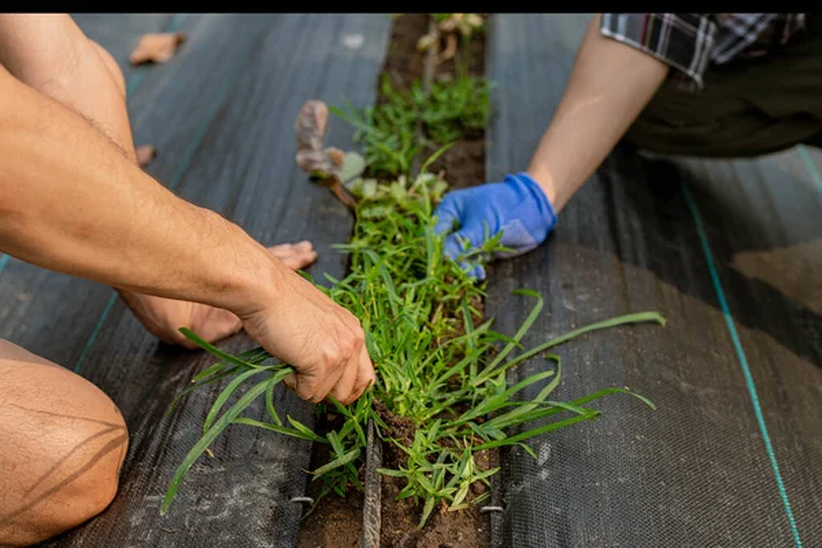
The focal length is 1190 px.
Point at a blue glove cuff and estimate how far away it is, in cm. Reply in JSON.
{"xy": [536, 195], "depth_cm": 127.5}
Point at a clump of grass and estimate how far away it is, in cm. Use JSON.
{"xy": [413, 359], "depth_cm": 108.5}
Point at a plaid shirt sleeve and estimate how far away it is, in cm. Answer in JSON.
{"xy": [667, 41], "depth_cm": 128.3}
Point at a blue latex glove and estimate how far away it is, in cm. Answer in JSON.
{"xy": [499, 215], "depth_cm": 125.6}
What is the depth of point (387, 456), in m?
1.06
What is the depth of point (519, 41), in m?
1.64
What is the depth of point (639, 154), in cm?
147.4
